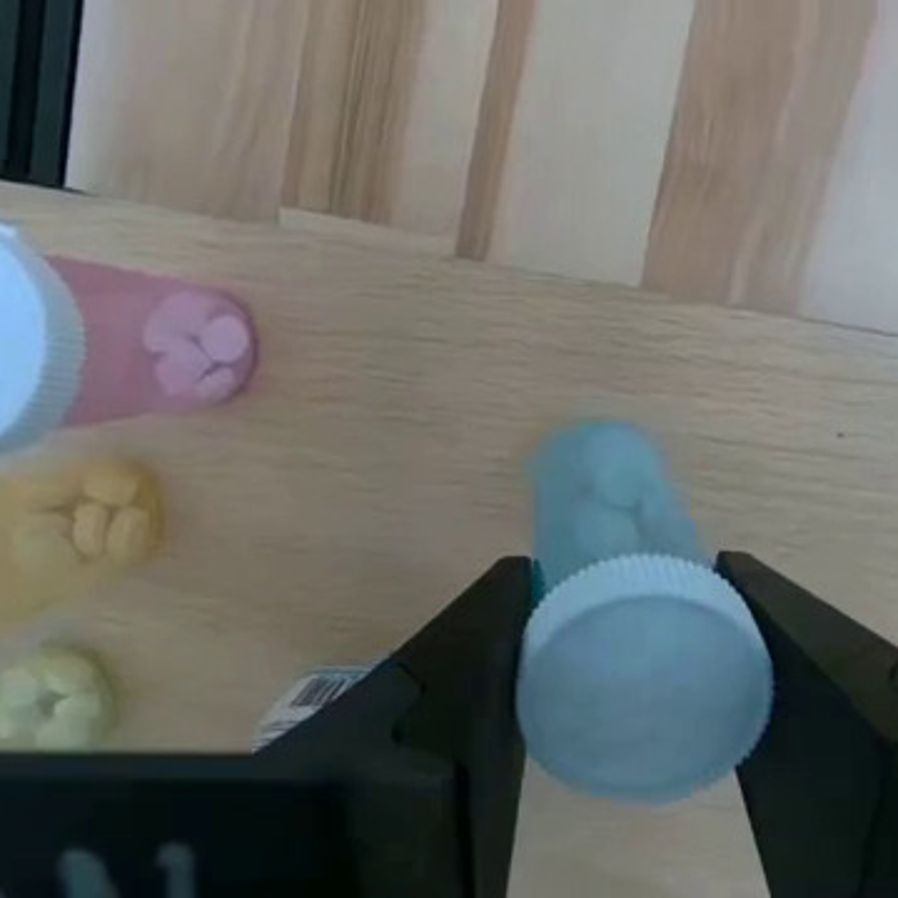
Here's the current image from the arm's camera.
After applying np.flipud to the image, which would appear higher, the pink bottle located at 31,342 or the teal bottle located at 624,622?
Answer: The teal bottle.
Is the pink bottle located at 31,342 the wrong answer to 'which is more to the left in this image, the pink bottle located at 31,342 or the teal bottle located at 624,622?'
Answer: No.
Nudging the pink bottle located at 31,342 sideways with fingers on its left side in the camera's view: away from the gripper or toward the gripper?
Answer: Toward the gripper.
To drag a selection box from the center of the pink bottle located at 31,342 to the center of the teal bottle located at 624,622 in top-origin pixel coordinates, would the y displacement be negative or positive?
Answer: Positive.
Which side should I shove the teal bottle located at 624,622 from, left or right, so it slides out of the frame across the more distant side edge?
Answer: Right.
